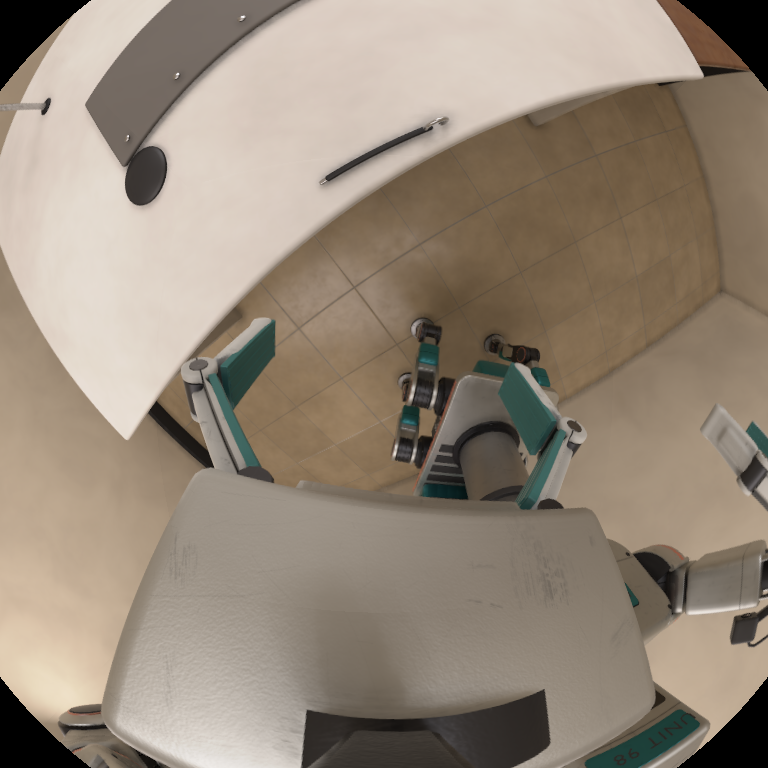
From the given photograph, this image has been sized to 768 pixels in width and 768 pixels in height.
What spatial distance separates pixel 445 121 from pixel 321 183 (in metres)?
0.16

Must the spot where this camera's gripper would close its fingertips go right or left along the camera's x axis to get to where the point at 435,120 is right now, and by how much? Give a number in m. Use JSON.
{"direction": "right", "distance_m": 0.050}

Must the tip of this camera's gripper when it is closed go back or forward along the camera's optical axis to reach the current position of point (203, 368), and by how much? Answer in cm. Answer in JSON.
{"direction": "back", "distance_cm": 6.8}

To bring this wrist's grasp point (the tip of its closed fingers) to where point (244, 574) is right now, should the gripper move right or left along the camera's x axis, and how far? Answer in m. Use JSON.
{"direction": "left", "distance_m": 0.027}

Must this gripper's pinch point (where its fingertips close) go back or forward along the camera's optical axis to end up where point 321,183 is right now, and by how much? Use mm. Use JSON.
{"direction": "forward", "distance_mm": 109}

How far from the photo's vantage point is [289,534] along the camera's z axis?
0.140 feet

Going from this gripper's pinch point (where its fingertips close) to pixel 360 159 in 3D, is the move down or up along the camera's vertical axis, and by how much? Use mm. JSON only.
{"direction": "up", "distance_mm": 240}

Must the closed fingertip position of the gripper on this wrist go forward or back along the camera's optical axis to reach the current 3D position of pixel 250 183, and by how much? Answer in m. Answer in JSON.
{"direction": "forward", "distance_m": 0.107}

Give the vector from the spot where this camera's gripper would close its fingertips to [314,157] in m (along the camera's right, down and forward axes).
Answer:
(-0.089, -0.253, 0.094)

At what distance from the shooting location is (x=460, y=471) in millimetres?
816

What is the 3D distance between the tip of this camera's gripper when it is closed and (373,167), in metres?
0.26

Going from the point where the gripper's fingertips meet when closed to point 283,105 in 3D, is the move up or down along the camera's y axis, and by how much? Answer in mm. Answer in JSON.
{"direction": "up", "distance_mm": 323}

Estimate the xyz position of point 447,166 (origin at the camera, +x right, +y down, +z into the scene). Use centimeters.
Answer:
(22.7, -77.8, 82.3)

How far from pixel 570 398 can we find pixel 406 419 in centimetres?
100.5

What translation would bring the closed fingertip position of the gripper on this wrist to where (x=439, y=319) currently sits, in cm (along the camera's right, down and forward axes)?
(22.0, -24.6, 97.8)

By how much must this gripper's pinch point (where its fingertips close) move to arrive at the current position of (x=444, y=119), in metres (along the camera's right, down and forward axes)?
(0.060, -0.273, 0.049)

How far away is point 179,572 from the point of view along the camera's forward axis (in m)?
0.03

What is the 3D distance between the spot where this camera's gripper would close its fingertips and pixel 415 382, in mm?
590

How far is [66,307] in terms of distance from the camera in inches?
13.68
